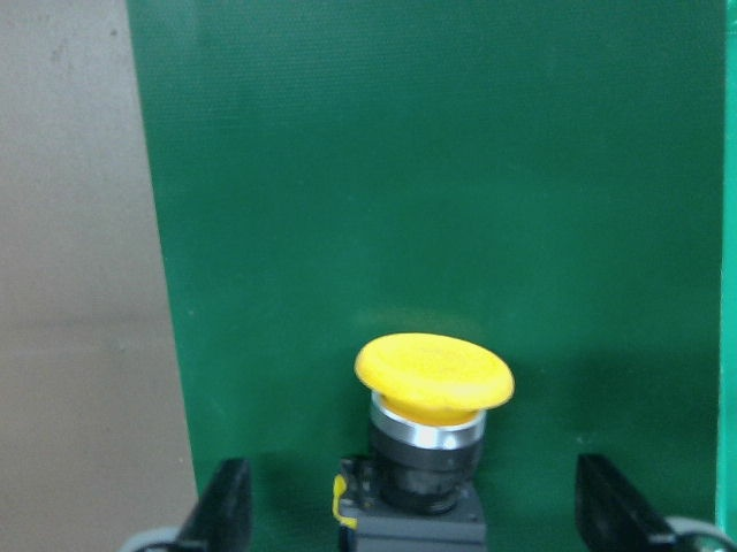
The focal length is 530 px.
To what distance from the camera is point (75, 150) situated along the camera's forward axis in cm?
20.4

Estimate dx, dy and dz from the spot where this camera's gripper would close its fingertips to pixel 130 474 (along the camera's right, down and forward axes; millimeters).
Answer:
(-115, 26, 66)

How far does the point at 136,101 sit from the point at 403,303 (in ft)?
0.448

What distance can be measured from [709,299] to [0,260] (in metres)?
0.249

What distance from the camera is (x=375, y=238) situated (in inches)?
5.40

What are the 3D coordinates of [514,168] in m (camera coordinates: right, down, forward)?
(0.035, -0.026, 0.135)

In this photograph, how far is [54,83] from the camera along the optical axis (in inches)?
7.87

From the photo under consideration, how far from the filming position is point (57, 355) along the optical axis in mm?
217

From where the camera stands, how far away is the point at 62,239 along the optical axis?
0.209 meters

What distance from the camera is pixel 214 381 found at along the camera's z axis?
14.2 centimetres

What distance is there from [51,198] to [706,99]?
8.77 inches

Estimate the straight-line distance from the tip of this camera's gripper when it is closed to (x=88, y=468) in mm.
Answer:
150

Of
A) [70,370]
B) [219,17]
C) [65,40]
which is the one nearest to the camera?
[219,17]

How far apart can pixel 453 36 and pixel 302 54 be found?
37 mm

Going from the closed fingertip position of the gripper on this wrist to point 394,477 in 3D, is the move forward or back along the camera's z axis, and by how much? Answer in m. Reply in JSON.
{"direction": "back", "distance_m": 0.031}

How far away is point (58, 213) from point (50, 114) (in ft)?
0.123

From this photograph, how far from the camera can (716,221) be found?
138 mm

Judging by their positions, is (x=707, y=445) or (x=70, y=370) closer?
(x=707, y=445)

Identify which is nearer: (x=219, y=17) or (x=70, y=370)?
(x=219, y=17)

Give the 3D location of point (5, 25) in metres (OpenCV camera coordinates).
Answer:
(-0.138, -0.092, 0.196)

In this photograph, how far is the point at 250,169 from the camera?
13.3 centimetres

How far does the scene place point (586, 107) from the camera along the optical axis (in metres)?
0.133

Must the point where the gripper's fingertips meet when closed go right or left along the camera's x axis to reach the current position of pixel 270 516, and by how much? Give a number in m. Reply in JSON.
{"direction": "left", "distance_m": 0.040}

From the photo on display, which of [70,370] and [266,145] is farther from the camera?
[70,370]

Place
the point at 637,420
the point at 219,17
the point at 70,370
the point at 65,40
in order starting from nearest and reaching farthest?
the point at 219,17
the point at 637,420
the point at 65,40
the point at 70,370

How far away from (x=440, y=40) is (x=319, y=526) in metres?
0.134

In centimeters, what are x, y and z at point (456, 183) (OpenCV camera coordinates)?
(2.1, -2.3, 13.5)
